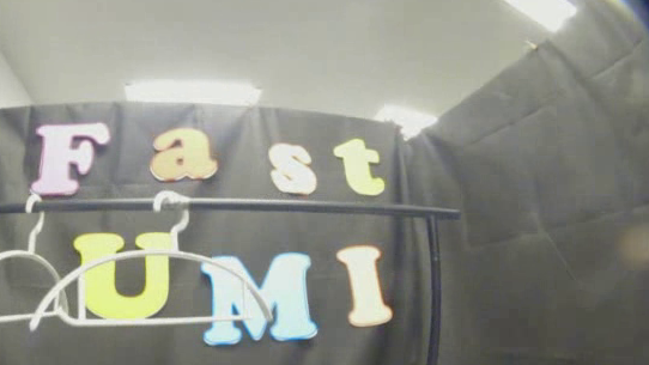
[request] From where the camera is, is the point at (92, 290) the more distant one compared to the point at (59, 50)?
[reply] no
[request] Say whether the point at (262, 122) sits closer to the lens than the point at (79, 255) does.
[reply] no
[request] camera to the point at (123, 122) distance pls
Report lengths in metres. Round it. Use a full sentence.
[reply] From where the picture was taken, the point at (123, 122) is about 1.3 m away.
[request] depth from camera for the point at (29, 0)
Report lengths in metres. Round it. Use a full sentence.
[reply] Relative to the camera, the point at (29, 0) sits at a depth of 1.6 m.
